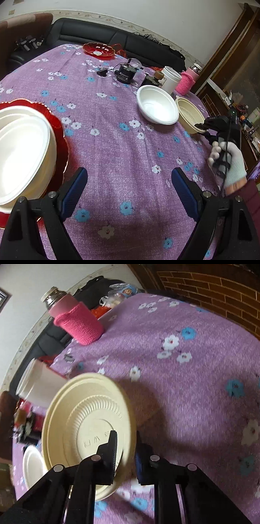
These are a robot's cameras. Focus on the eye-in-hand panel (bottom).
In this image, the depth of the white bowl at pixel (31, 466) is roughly 154mm.
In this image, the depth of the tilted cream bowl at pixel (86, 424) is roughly 158mm.
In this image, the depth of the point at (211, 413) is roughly 104mm.
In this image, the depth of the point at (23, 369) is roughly 968mm.
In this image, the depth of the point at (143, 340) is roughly 193mm.
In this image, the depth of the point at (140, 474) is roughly 67mm.
